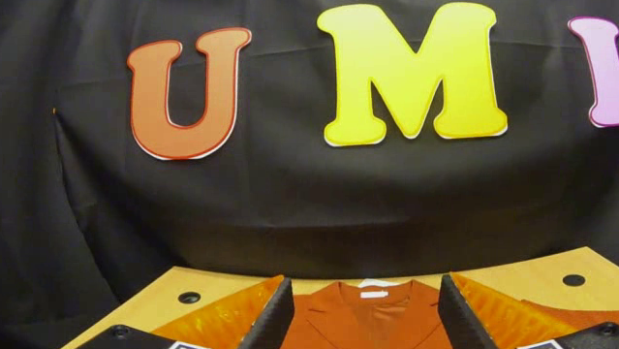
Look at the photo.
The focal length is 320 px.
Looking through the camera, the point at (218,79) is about 53 cm away.
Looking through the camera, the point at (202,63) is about 54 cm away.
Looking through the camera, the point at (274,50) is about 51 cm away.
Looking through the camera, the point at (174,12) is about 55 cm away.
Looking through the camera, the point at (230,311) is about 11 cm away.
